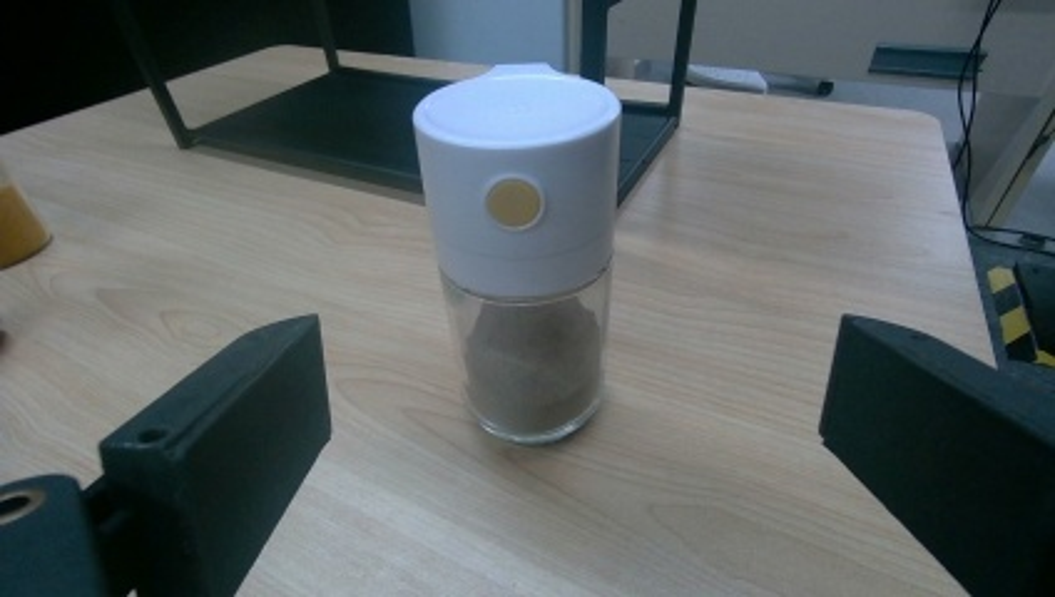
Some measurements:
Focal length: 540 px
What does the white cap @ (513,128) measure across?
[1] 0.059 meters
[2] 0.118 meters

[1]

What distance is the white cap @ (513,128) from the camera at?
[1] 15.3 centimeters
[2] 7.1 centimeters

[1]

